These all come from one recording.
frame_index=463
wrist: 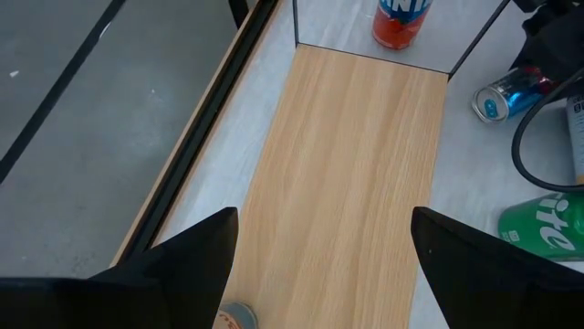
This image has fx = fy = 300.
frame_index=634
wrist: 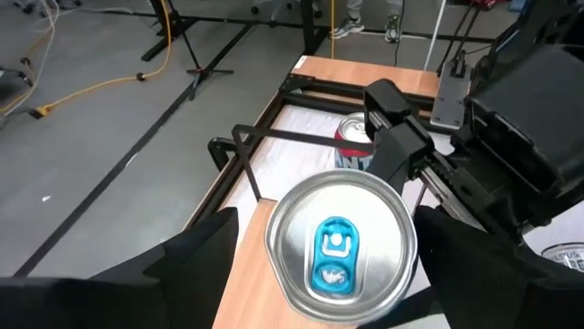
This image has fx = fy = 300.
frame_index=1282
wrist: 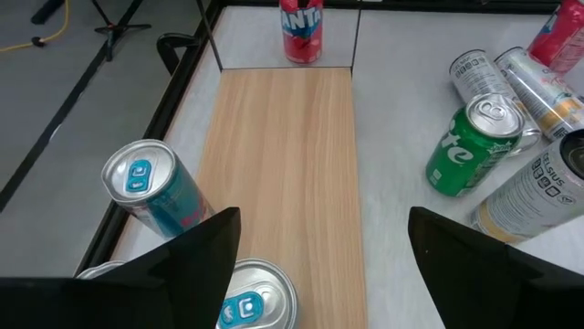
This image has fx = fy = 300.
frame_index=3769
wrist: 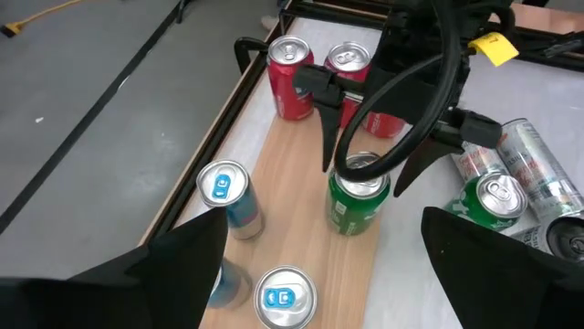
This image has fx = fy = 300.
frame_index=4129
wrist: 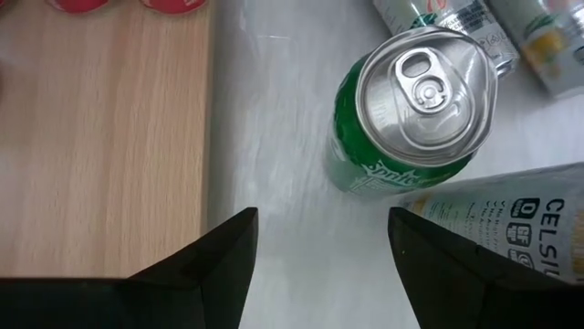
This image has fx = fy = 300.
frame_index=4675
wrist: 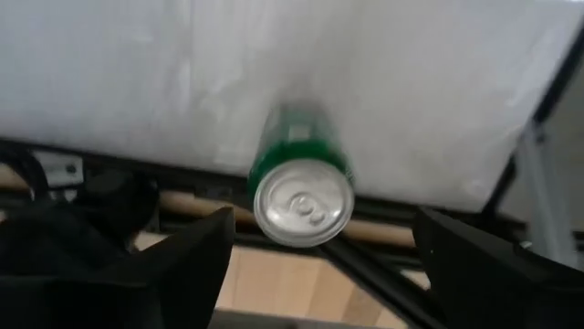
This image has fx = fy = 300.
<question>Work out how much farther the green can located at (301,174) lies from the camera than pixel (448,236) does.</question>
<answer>7.0 centimetres</answer>
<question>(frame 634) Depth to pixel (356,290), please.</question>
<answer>9.6 centimetres</answer>
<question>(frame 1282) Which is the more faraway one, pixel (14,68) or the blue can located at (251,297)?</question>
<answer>pixel (14,68)</answer>
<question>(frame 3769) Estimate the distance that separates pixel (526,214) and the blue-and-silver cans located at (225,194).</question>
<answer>44.1 centimetres</answer>
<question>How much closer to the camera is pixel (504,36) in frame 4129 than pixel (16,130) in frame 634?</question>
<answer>177.3 centimetres</answer>
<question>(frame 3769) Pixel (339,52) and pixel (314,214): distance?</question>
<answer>21.6 centimetres</answer>
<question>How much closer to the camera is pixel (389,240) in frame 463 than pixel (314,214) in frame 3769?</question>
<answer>9.5 centimetres</answer>
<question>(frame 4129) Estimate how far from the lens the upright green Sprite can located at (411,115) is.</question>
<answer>10.5 centimetres</answer>
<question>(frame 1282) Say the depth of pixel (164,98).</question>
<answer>47.2 centimetres</answer>
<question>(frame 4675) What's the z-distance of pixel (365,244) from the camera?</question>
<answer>32.0 centimetres</answer>
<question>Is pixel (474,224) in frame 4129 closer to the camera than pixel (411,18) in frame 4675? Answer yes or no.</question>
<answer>yes</answer>
